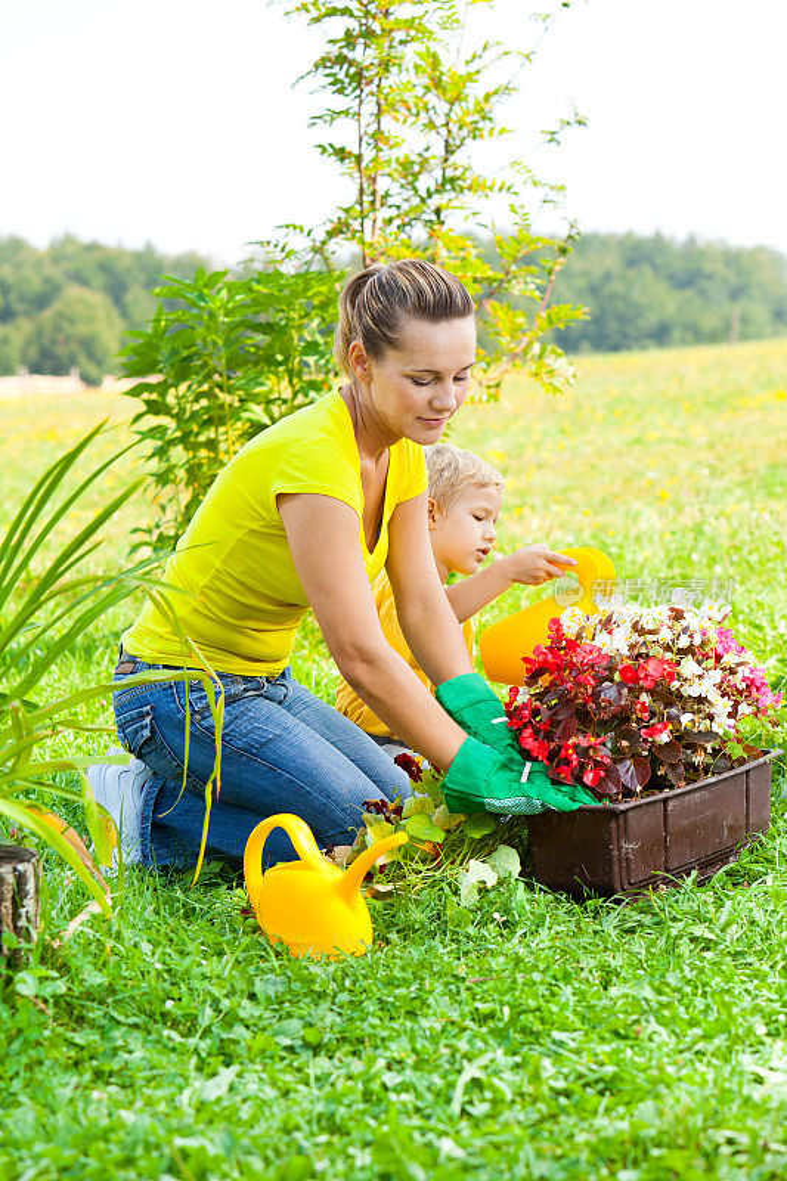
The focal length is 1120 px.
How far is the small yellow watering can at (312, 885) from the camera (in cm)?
202.3
